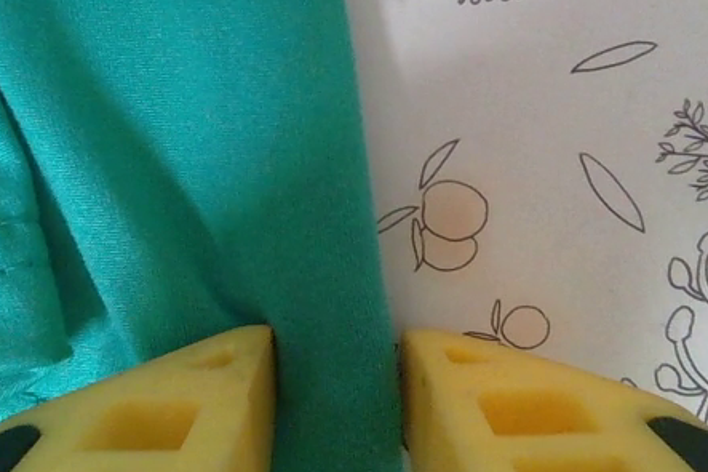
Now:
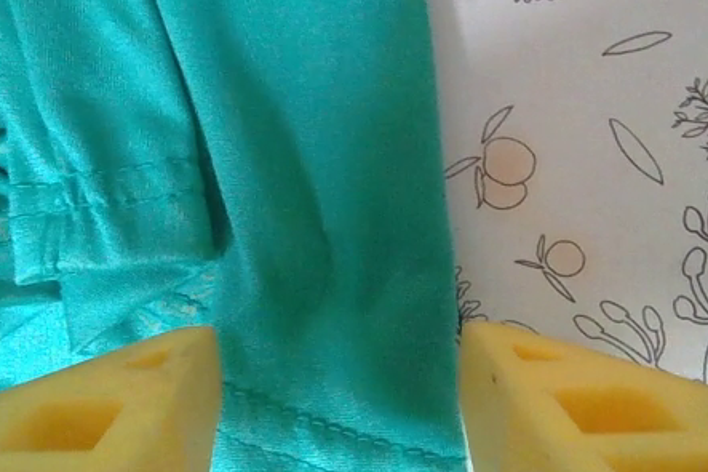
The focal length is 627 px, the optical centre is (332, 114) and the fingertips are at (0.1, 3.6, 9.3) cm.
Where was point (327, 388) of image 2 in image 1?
out of view
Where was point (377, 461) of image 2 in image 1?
out of view
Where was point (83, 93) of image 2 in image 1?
out of view
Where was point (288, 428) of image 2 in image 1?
out of view
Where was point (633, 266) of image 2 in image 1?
[608, 332]
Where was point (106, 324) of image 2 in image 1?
out of view
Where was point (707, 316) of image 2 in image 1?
[693, 385]
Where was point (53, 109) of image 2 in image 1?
out of view
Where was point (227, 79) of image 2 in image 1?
[74, 107]
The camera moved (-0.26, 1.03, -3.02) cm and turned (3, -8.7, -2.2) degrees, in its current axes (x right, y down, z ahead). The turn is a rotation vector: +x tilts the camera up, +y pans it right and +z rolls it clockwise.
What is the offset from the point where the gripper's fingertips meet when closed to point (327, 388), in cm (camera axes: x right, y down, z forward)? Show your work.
Match in image 1: out of view, so can't triangulate
Estimated depth ≈ 11.4 cm
Right of the camera = (x - centre x) · depth / focal length = (327 - 332) · 11.4 / 627 = -0.1 cm
Down from the camera = (y - centre y) · depth / focal length = (388 - 114) · 11.4 / 627 = 5.0 cm
From the fingertips = (right, down, depth) - fingertips = (-0.1, 5.0, 11.4) - (0.1, 3.6, 9.3) = (-0.2, 1.4, 2.1) cm
Is that point where the fingertips would close? no
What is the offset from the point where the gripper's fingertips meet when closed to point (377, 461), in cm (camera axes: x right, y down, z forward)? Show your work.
Match in image 1: out of view, so can't triangulate
Estimated depth ≈ 11.4 cm
Right of the camera = (x - centre x) · depth / focal length = (377 - 332) · 11.4 / 627 = 0.8 cm
Down from the camera = (y - centre y) · depth / focal length = (461 - 114) · 11.4 / 627 = 6.3 cm
From the fingertips = (right, down, depth) - fingertips = (0.8, 6.3, 11.4) - (0.1, 3.6, 9.3) = (0.7, 2.7, 2.1) cm
Is that point where the fingertips would close? no
